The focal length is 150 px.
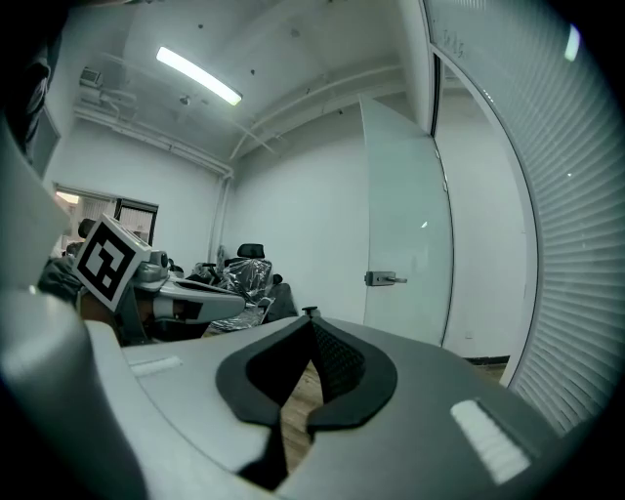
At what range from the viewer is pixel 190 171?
207.2cm

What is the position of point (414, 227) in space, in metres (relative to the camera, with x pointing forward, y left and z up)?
(0.764, -0.594, 0.117)

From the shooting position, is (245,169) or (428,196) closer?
(428,196)

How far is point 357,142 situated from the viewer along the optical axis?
1.63 m

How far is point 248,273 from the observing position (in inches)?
58.33

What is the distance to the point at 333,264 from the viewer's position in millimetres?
1645

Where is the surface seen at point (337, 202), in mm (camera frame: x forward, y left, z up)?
(1689, -283, 525)

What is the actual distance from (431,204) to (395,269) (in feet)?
1.94

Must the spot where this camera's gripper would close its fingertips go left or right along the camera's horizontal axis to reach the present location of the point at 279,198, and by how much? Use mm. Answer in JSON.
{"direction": "left", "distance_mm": 496}

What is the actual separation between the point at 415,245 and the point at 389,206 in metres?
0.29

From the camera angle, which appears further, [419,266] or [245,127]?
[245,127]

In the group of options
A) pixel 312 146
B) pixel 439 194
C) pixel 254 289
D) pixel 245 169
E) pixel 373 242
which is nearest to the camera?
pixel 373 242

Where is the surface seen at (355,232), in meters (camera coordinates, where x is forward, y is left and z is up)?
(1.557, -0.461, 0.153)

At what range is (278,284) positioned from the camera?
1835 millimetres

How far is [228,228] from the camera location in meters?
2.69

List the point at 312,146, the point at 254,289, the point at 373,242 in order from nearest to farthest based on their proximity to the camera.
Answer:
the point at 373,242
the point at 254,289
the point at 312,146

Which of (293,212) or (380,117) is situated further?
(293,212)

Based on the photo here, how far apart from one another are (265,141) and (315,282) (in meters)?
2.46

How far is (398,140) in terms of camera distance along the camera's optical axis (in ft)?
2.63

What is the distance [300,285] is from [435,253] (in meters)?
1.46

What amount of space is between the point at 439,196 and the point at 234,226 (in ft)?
9.79

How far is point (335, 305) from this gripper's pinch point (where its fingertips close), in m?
1.62

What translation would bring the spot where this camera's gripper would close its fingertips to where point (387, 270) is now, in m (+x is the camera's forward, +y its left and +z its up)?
(0.571, -0.371, -0.065)

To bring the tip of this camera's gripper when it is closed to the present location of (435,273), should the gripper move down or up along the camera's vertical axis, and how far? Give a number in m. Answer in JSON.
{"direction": "down", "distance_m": 0.126}

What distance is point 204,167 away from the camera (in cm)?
226.9

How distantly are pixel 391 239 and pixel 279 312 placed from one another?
145.0cm

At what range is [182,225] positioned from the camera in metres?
2.03
